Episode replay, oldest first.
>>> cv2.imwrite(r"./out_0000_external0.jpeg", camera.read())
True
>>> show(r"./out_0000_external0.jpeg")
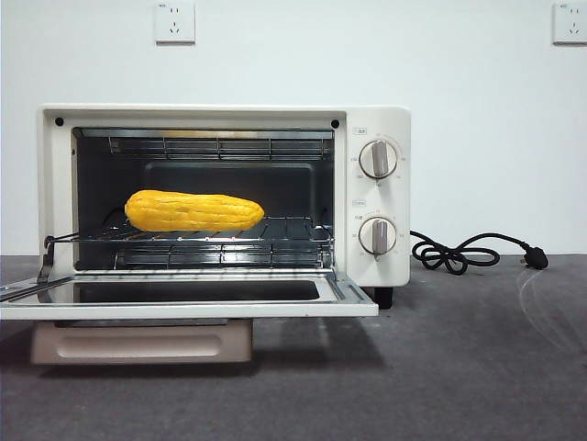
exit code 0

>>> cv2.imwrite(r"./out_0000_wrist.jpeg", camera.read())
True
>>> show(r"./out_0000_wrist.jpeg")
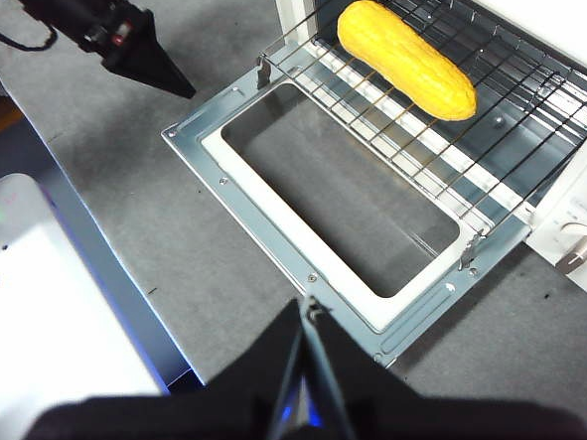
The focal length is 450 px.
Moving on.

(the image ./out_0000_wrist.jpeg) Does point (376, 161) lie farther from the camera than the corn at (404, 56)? Yes
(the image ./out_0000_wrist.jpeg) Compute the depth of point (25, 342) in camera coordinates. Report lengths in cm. 40.9cm
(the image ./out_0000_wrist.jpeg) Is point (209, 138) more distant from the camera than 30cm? Yes
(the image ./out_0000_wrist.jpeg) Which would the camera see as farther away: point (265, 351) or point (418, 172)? Point (418, 172)
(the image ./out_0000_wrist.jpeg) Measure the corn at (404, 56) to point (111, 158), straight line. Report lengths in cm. 31.5cm
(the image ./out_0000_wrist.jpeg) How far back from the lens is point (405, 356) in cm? 35.6cm
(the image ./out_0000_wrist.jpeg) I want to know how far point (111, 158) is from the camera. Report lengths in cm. 47.8cm
